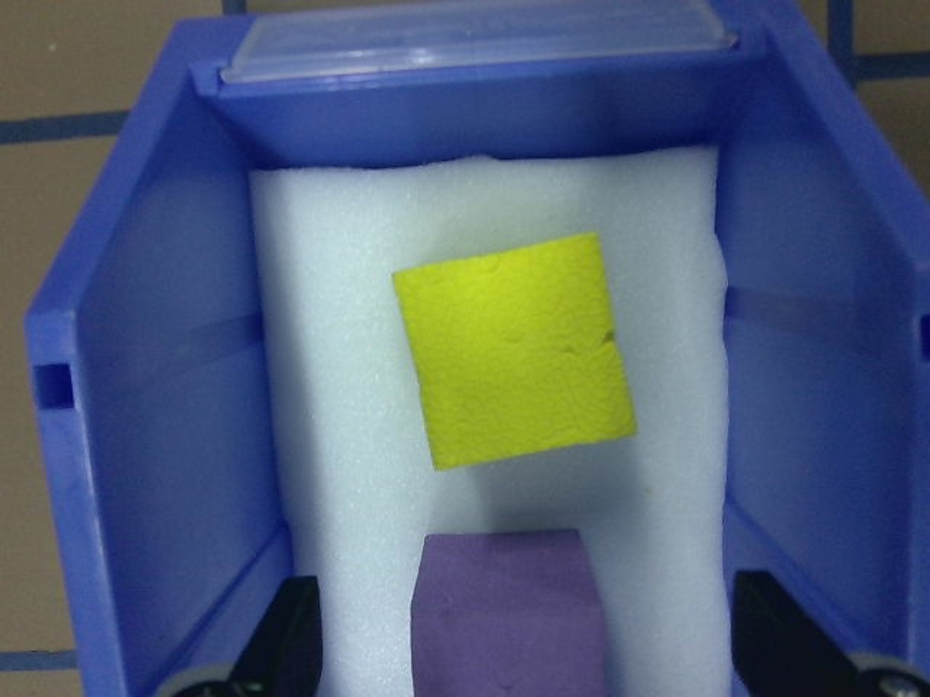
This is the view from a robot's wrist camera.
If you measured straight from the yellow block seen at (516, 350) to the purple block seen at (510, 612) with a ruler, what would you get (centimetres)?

I'd say 8.0 cm.

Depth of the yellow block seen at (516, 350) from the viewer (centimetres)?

The depth is 18.8 cm.

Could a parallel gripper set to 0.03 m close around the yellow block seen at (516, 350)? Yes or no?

No

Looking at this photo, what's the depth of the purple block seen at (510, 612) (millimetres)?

That's 202 mm.

